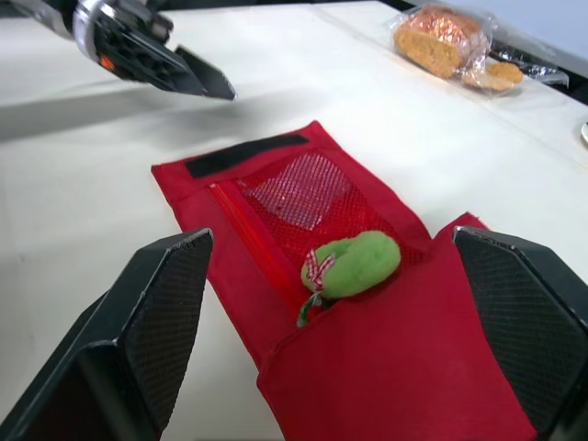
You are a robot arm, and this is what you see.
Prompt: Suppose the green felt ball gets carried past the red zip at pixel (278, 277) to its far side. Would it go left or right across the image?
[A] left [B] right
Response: A

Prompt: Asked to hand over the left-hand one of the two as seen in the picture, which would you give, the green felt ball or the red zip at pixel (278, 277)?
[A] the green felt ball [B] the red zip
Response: B

